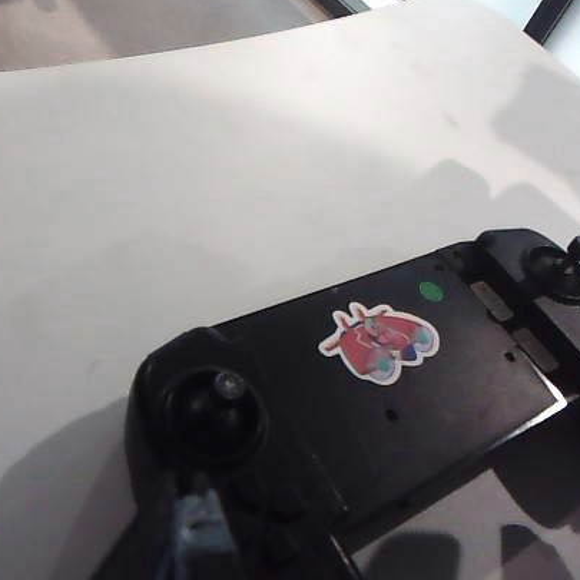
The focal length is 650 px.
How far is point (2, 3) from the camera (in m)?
1.537
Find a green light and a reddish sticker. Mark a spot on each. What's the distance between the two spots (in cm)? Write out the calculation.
Green light: pixel (430, 290), depth ~ 27.1 cm
Reddish sticker: pixel (380, 340), depth ~ 24.6 cm
Offset in the image plane ~ 3.1 cm
Depth offset = 27.1 - 24.6 = 2.5 cm
Distance = sqrt(offset in the image plane**2 + depth offset**2) = sqrt(3.1**2 + 2.5**2) = 4.0 cm
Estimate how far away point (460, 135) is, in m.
0.406
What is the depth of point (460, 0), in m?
0.531
